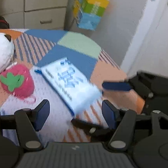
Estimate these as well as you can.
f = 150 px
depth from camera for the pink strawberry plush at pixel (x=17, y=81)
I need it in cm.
23.2 centimeters
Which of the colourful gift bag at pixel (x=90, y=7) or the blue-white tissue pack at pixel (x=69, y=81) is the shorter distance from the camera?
the blue-white tissue pack
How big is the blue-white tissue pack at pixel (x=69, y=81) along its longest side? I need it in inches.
4.6 inches
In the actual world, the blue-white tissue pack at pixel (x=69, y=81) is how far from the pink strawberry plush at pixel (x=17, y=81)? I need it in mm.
97 millimeters
